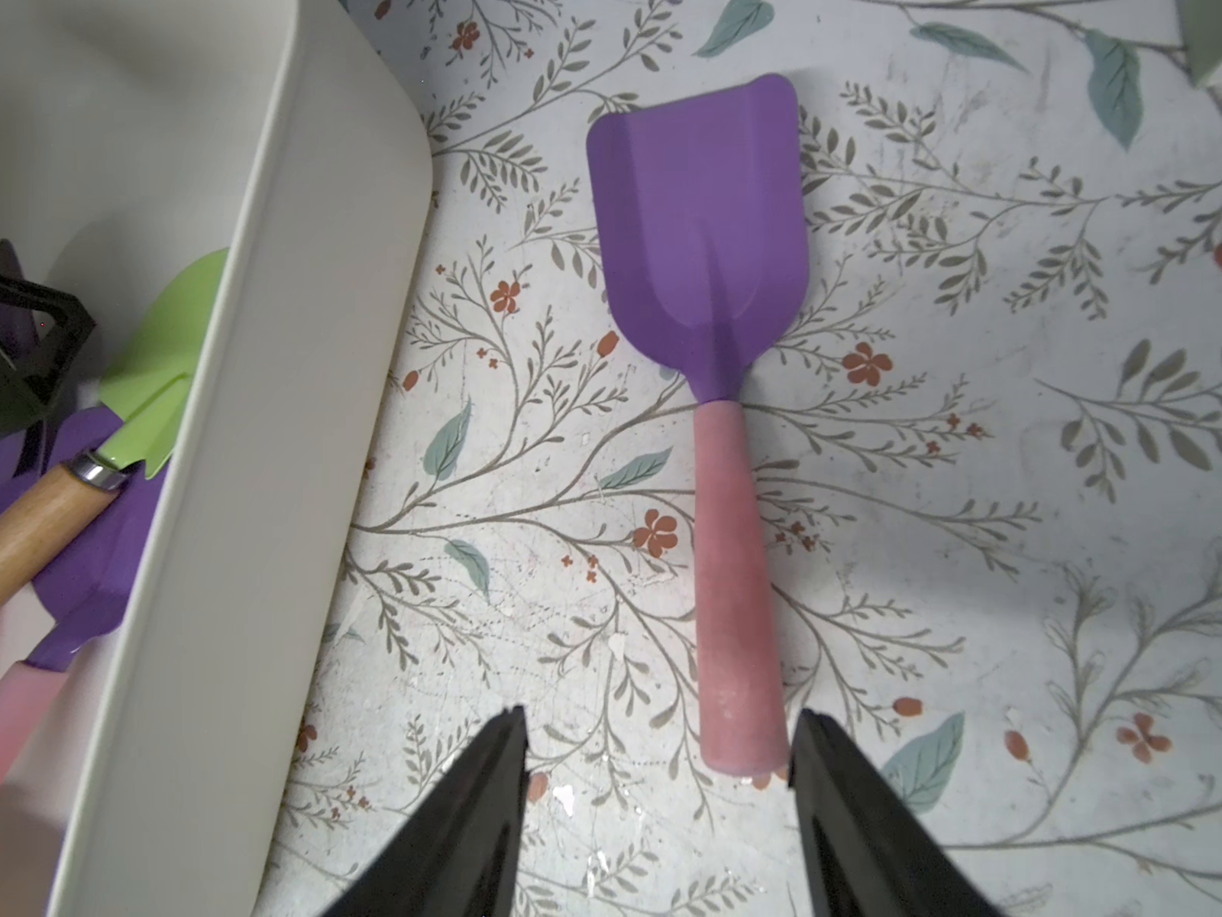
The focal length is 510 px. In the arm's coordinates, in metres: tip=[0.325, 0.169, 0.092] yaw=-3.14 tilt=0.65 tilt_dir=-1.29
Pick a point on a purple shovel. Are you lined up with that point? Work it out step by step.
Purple shovel: pixel (696, 163)
Spot straight below the gripper: (705, 671)
Offset right in the picture ~ -0.004 m
Offset up in the picture ~ 0.154 m
Picture right, in the arm's axes = (cos(yaw), sin(yaw)) = (cos(-3.14), sin(-3.14)) = (-1.000, -0.002)
Picture up, in the arm's axes = (-sin(yaw), cos(yaw)) = (0.002, -1.000)
Move = offset right * picture right + offset up * picture up = -0.004 * (-1.000, -0.002) + 0.154 * (0.002, -1.000) = (0.004, -0.154) m
Target = tip + move = (0.325, 0.169) + (0.004, -0.154) = (0.329, 0.015) m
Length of the move = sqrt(0.004**2 + (-0.154)**2) = 0.154 m
Lined up (within 0.02 m)? 0.154 >= 0.02, so no
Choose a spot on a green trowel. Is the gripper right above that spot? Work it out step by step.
Green trowel: pixel (150, 374)
Spot straight below the gripper: (705, 671)
Offset right in the picture ~ -0.242 m
Offset up in the picture ~ 0.097 m
Picture right, in the arm's axes = (cos(yaw), sin(yaw)) = (cos(-3.14), sin(-3.14)) = (-1.000, -0.002)
Picture up, in the arm's axes = (-sin(yaw), cos(yaw)) = (0.002, -1.000)
Move = offset right * picture right + offset up * picture up = -0.242 * (-1.000, -0.002) + 0.097 * (0.002, -1.000) = (0.242, -0.097) m
Target = tip + move = (0.325, 0.169) + (0.242, -0.097) = (0.567, 0.072) m
Length of the move = sqrt(0.242**2 + (-0.097)**2) = 0.261 m
Lined up (within 0.02 m)? 0.261 >= 0.02, so no
